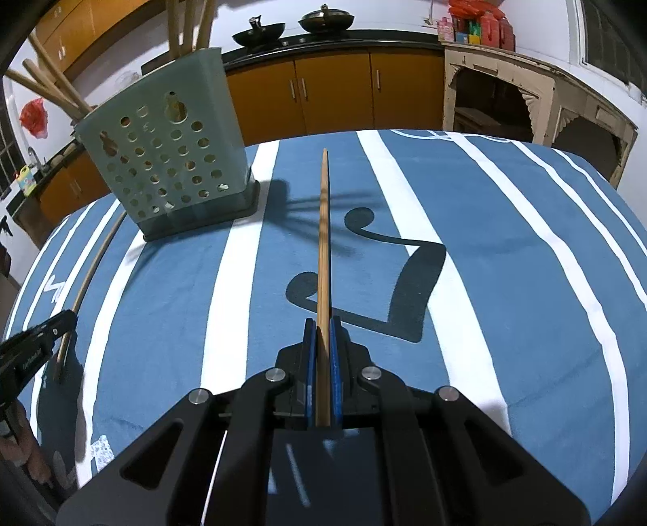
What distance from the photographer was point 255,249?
179 mm

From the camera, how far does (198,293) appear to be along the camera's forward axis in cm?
15.8

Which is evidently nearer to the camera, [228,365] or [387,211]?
[228,365]

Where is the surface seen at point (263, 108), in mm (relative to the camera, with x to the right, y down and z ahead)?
(-318, -812, 1112)

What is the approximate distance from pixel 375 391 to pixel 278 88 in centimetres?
135.8

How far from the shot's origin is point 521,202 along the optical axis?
18.5 cm

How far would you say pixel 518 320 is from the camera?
4.53 inches

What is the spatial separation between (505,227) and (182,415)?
9.20 inches

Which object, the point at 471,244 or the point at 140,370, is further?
the point at 471,244

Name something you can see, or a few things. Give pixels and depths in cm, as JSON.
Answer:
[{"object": "pale green perforated holder", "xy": [170, 162], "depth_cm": 15.7}]

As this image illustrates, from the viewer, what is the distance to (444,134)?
0.29m

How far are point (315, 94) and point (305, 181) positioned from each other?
1.15 metres

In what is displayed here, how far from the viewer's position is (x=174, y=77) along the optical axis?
0.11 m

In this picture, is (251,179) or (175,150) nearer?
(175,150)

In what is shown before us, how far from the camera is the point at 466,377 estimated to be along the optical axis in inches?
4.03

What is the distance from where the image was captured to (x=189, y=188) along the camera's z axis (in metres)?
0.18

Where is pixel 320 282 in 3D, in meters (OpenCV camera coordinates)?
(-0.002, 0.011, 0.143)

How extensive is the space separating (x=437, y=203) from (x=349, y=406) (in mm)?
181
